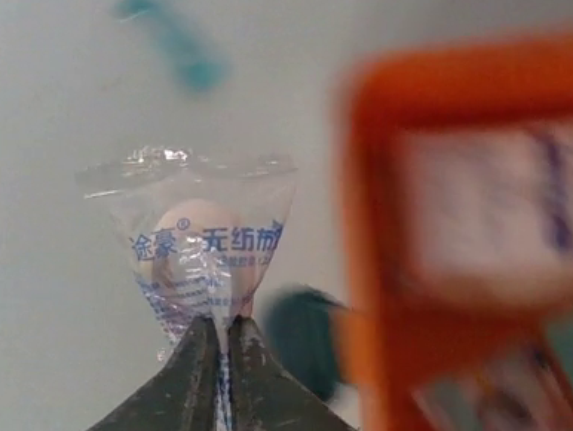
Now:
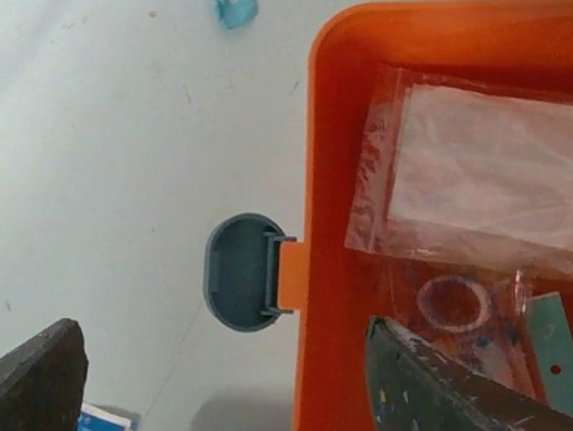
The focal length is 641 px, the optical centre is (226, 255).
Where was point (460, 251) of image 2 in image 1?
[497, 290]
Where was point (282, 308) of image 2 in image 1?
[344, 380]
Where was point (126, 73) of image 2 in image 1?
[93, 149]
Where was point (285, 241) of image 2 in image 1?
[344, 313]
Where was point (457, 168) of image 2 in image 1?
[479, 207]
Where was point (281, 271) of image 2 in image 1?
[348, 346]
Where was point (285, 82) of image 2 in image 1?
[267, 139]
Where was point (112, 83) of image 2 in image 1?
[78, 162]
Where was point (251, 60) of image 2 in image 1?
[227, 120]
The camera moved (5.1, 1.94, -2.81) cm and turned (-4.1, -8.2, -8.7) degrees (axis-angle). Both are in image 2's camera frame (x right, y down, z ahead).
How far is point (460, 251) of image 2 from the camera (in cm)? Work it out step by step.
Match in image 1: (497, 290)
Lens distortion: small
With the camera's turn undone = (497, 290) rotated by (4.1, 8.2, 8.7) degrees = (606, 296)
Parallax in x = 606 - 460 = 146 px
Pixels from centre = 606 - 226 = 380 px
Depth = (focal length * move right - pixels from centre * move ahead) / parallax = (641 * 5.1 - 380 * (-2.81)) / 146 = (3269.1 - (-1067.8)) / 146 = 4336.9 / 146 = 29.7 cm
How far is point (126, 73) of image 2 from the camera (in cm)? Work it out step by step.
Match in image 1: (93, 149)
Lens distortion: small
With the camera's turn undone = (93, 149) rotated by (4.1, 8.2, 8.7) degrees = (206, 92)
Parallax in x = 206 - 126 = 80 px
Pixels from centre = 206 - 226 = -20 px
Depth = (focal length * move right - pixels from centre * move ahead) / parallax = (641 * 5.1 - (-20) * (-2.81)) / 80 = (3269.1 - 56.2) / 80 = 3212.9 / 80 = 40.2 cm
